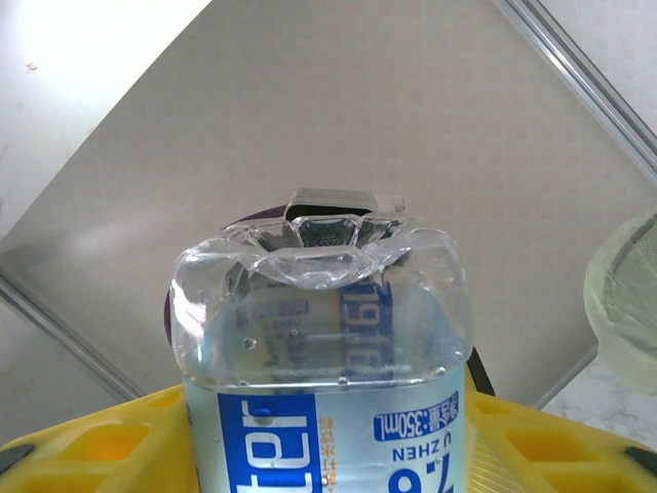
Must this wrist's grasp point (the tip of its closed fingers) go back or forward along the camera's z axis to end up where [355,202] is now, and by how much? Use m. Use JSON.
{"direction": "forward", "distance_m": 0.090}

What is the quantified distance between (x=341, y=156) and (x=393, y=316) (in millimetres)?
696

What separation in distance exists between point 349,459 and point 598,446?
0.130ft

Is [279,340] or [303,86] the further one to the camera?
[303,86]

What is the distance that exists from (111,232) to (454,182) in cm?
64.1

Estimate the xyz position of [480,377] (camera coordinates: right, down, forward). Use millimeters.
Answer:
(58, 49, 153)

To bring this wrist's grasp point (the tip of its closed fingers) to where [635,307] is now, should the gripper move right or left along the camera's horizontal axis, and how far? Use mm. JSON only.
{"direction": "right", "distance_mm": 320}

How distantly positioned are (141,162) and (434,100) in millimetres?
544

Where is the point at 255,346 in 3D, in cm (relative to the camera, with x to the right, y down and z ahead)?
(-1.2, 1.5, 6.4)

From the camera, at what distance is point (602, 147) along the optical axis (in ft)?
2.545

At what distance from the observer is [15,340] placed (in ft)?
2.514

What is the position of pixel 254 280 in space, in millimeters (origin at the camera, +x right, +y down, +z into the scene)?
(-12, 5, 65)

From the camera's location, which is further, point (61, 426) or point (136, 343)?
point (136, 343)

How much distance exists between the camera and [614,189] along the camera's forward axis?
2.576ft

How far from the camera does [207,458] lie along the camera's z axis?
0.068 m

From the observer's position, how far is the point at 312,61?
2.344 feet

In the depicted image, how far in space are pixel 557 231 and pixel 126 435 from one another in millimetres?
867

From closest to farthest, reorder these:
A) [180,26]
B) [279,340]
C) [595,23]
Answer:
[279,340]
[595,23]
[180,26]

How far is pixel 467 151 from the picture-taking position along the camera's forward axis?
75.6 centimetres

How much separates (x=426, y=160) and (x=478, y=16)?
0.910 feet

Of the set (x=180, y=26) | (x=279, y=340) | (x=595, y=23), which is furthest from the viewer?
(x=180, y=26)

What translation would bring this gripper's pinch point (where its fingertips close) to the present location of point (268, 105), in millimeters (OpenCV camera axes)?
(-107, -293, 624)

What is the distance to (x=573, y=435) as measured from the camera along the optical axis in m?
0.067

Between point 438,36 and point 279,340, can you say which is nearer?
point 279,340

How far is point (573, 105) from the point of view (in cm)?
76.4

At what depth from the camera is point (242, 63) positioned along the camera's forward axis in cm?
70.6

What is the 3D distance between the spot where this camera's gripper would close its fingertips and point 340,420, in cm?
3.1
